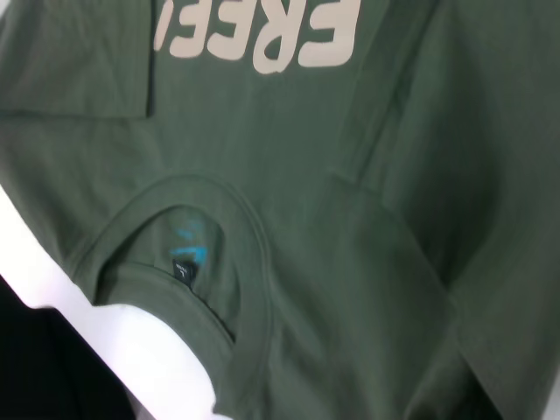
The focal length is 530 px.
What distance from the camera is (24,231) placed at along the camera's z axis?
1.574 ft

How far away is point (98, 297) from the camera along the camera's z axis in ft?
1.269
